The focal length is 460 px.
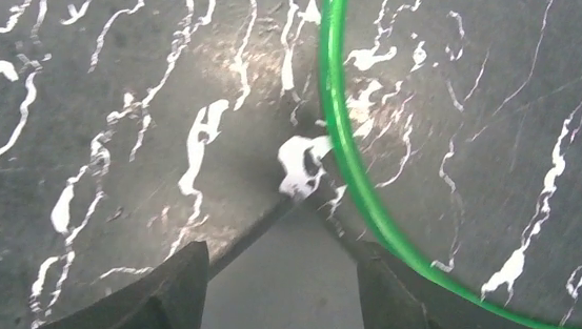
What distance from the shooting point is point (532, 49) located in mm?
227

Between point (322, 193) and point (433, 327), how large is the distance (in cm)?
16.4

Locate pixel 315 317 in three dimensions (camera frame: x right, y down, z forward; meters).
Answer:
(0.012, 0.077, 0.226)

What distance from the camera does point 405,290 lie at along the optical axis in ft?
0.32

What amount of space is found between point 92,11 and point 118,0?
0.01m

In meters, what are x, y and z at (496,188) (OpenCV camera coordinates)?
(0.107, 0.013, 0.238)

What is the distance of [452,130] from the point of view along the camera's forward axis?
234 mm

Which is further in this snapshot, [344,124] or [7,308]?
[7,308]

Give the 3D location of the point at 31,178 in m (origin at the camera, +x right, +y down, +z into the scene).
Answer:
(-0.139, 0.007, 0.242)

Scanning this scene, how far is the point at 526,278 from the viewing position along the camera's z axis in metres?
0.24

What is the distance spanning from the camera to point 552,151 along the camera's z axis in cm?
23.5

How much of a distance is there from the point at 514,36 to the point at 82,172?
230mm

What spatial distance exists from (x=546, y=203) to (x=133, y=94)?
22.3cm

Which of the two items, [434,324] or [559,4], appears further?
[559,4]

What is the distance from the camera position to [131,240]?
246 mm

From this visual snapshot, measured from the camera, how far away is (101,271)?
0.818ft

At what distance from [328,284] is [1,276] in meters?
0.18

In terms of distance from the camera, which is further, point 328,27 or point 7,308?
point 7,308

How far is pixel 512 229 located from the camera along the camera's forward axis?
241 mm

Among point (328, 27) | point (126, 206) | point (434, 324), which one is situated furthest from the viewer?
point (126, 206)

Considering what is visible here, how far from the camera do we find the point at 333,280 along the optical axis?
8.76 inches

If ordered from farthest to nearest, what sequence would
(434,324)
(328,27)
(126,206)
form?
1. (126,206)
2. (328,27)
3. (434,324)
